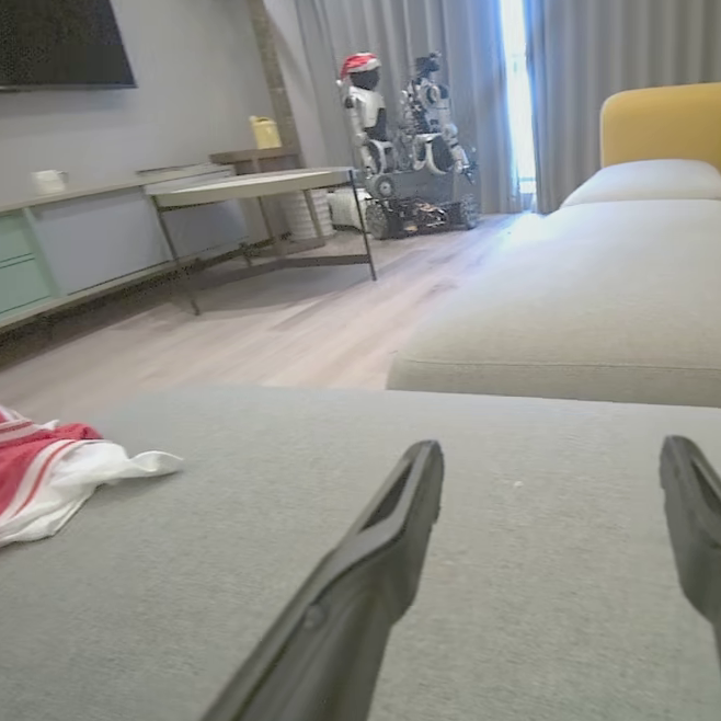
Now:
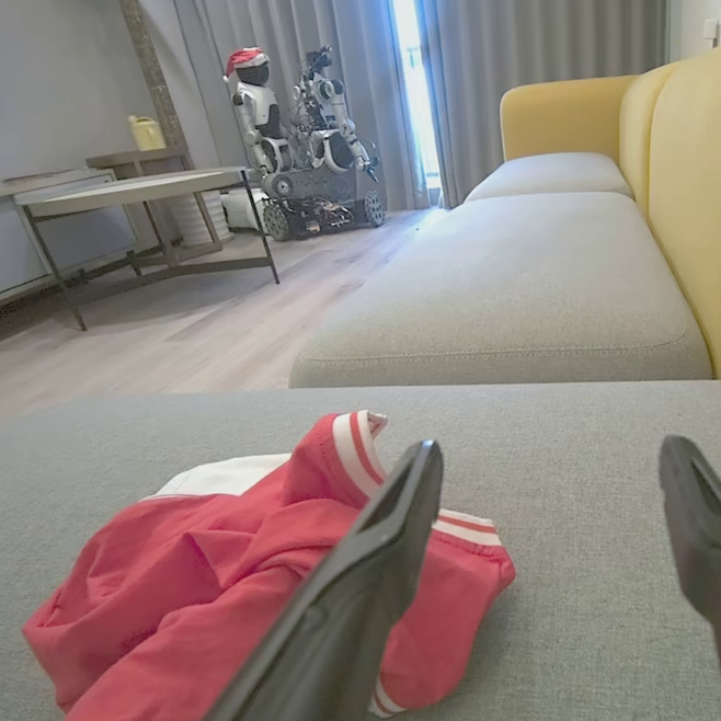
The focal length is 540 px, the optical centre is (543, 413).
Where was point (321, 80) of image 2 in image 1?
[428, 85]
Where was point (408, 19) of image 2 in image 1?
[514, 25]
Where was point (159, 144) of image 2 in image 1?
[275, 142]
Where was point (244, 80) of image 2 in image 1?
[356, 84]
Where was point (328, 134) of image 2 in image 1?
[430, 137]
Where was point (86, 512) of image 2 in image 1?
[188, 508]
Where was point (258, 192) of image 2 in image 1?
[362, 191]
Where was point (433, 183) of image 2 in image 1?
[526, 188]
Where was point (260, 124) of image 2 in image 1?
[368, 126]
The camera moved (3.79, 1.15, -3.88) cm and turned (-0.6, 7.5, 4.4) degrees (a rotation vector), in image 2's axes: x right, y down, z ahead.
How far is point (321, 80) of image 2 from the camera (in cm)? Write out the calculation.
In image 1: (428, 85)
Lens distortion: small
With the camera's turn undone = (428, 85) rotated by (0.6, -7.5, -4.4) degrees = (324, 77)
Disparity in x = 324 - 321 = 3 px, too small to triangulate
Depth ≈ 307.2 cm
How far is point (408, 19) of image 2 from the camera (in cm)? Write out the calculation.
In image 1: (514, 25)
Lens distortion: too large to triangulate
Depth ≈ 323.7 cm
